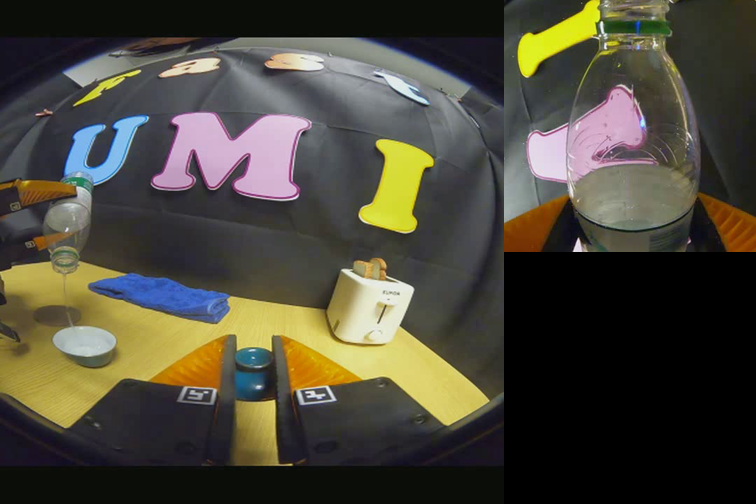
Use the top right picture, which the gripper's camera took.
(1) Can you tell me which is farther away, the spot at (658, 239) or the spot at (730, 189)?
Solution: The spot at (730, 189)
(2) What distance separates the spot at (642, 162) from the camera?
Solution: 9.7 cm
(3) Please tell me the depth of the spot at (648, 7) as seen from the camera.
Solution: 8.9 cm
(4) How far away from the viewer does the spot at (641, 154) sit?
Solution: 9.6 cm
(5) Give the depth of the spot at (647, 4) relative to the camera.
Solution: 8.9 cm
(6) Work out how far the spot at (581, 165) is from the camera's viewpoint.
Solution: 10.1 cm
